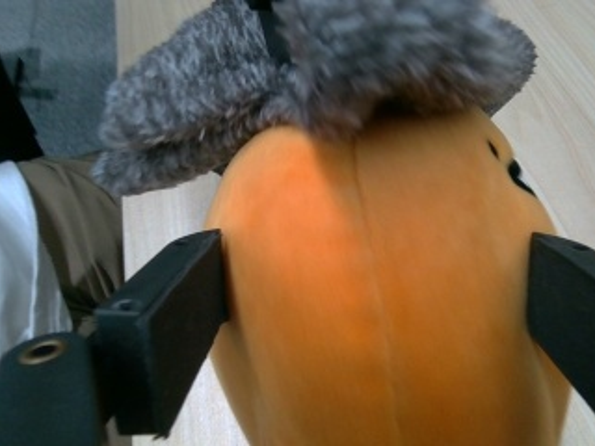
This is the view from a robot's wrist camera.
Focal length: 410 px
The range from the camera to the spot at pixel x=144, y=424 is seven centimetres.
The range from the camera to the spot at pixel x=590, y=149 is twenty-three centimetres.
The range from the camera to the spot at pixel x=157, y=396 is six centimetres.
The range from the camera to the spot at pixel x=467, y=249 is eight centimetres.
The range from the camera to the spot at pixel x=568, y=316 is seven centimetres.
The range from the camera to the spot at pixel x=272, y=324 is eight centimetres.
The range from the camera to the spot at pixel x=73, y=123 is one hundred sixteen centimetres.
